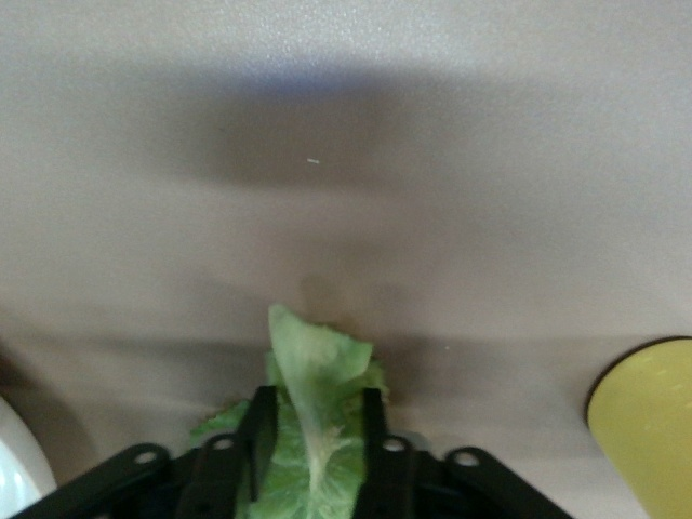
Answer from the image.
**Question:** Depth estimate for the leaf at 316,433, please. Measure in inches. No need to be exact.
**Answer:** 6 inches

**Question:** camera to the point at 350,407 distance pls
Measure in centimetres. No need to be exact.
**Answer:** 16 centimetres

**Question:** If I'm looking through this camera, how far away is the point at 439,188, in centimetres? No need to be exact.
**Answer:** 14 centimetres

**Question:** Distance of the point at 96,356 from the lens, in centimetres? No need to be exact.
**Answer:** 16 centimetres

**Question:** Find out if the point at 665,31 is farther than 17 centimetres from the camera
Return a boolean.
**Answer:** false

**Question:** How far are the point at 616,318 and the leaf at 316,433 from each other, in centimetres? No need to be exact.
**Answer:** 12 centimetres

